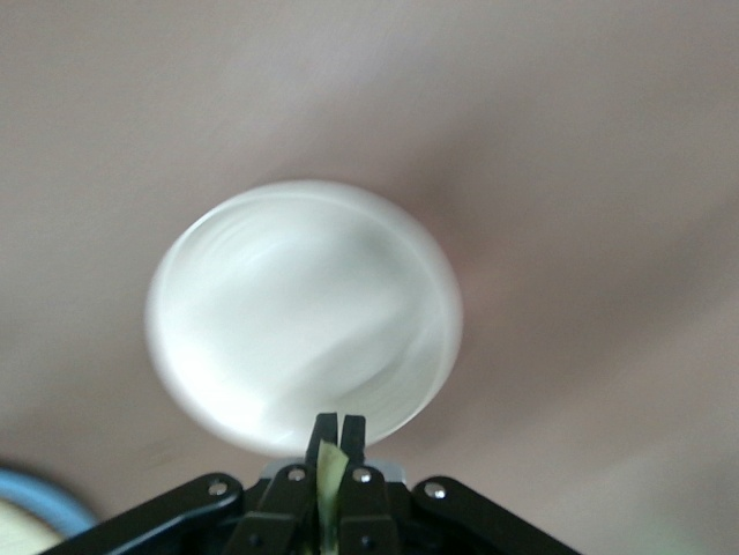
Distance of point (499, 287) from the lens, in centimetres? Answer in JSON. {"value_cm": 31.4}
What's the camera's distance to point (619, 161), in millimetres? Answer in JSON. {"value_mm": 282}
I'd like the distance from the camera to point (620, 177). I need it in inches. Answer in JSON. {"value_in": 11.3}
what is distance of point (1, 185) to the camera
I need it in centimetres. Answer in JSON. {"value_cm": 27.9}
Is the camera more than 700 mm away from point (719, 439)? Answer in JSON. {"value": false}
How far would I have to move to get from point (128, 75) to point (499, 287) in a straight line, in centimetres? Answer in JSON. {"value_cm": 26.8}
